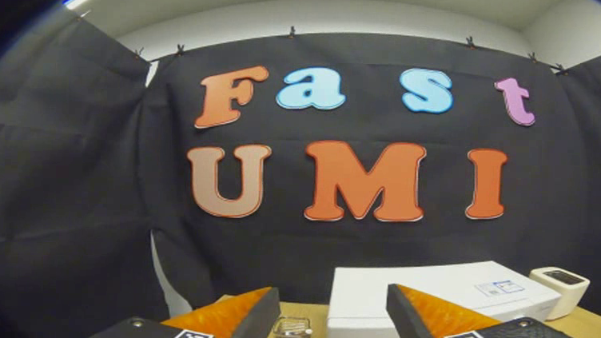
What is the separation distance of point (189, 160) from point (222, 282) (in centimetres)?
50.1

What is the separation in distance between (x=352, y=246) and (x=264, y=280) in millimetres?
324

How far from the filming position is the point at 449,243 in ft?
1.91

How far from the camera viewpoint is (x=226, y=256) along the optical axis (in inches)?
30.64

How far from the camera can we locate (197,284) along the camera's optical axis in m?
0.83

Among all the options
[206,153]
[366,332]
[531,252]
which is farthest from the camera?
[206,153]

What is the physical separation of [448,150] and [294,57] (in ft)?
1.91

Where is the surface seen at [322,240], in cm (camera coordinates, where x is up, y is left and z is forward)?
(-23.7, -6.3, 72.1)

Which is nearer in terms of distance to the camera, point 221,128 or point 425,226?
point 425,226

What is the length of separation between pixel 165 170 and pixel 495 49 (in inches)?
50.60

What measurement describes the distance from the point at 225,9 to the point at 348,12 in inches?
22.00

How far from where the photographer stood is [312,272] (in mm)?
724

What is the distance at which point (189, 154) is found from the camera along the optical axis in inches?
32.44

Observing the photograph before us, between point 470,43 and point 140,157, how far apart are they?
1.26m

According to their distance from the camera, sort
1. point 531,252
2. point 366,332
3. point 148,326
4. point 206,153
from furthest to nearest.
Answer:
1. point 206,153
2. point 531,252
3. point 366,332
4. point 148,326

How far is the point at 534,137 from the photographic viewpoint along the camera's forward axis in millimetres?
521

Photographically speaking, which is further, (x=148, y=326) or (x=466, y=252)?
(x=466, y=252)

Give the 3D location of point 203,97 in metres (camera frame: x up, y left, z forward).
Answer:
(0.290, 0.347, 0.834)

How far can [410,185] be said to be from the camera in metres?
0.65

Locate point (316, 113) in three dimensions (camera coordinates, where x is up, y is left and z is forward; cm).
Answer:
(18.9, -4.4, 75.1)

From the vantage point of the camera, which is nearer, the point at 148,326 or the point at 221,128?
the point at 148,326

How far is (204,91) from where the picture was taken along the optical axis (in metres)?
0.83

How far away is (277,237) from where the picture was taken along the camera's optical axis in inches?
29.86
